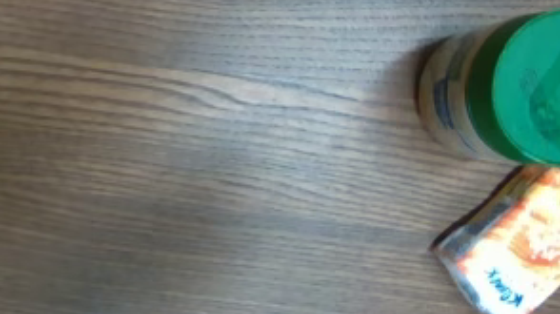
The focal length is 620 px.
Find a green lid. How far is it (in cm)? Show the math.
Position in the image: (553, 82)
Edges: (555, 10), (555, 164)
Size in pixels = 164 − 10 = 154 px
True size ≈ 6.0 cm
Depth = focal length × true size ÷ size in pixels = 620 × 6.0 ÷ 154 = 24.2 cm
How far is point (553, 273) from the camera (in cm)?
31.9
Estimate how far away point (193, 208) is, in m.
0.34
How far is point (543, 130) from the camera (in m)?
0.24
